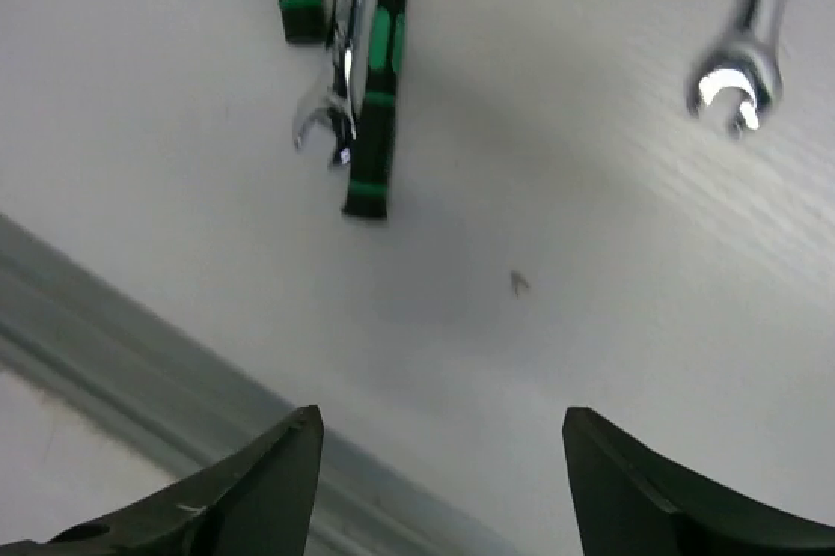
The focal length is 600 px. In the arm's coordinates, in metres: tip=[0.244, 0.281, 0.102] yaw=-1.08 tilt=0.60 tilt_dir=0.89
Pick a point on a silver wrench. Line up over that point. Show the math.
Silver wrench: at (740, 64)
Spot straight below the gripper: (511, 309)
Error right in the picture ≈ 0.079 m
Error up in the picture ≈ 0.094 m
Picture right, in the arm's axes = (cos(yaw), sin(yaw)) = (cos(-1.08), sin(-1.08)) = (0.471, -0.882)
Picture up, in the arm's axes = (-sin(yaw), cos(yaw)) = (0.882, 0.471)
Move = error right * picture right + error up * picture up = 0.079 * (0.471, -0.882) + 0.094 * (0.882, 0.471) = (0.120, -0.025) m
New position = tip + move = (0.244, 0.281) + (0.120, -0.025) = (0.364, 0.256) m
Distance to move = sqrt(0.120^2 + (-0.025)^2) = 0.123 m
Already lined up (within 0.02 m)? 0.123 >= 0.02, so no
